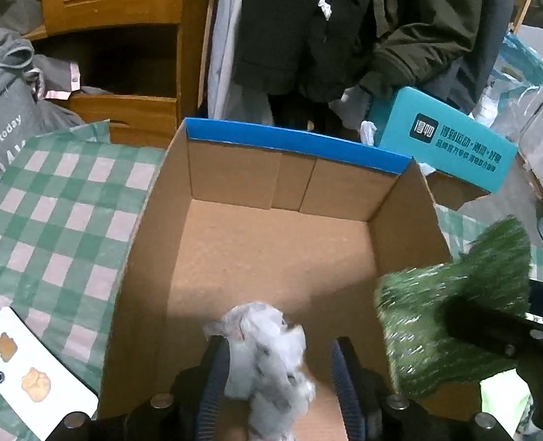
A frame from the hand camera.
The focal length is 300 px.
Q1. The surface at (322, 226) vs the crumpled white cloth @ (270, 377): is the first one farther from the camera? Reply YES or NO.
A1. YES

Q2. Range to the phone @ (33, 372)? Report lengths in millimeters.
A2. 193 millimetres

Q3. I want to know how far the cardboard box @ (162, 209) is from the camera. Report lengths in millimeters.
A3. 230 millimetres

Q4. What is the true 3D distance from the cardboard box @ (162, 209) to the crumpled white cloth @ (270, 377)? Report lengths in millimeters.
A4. 153 millimetres

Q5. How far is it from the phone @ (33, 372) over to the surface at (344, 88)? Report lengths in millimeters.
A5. 670 millimetres

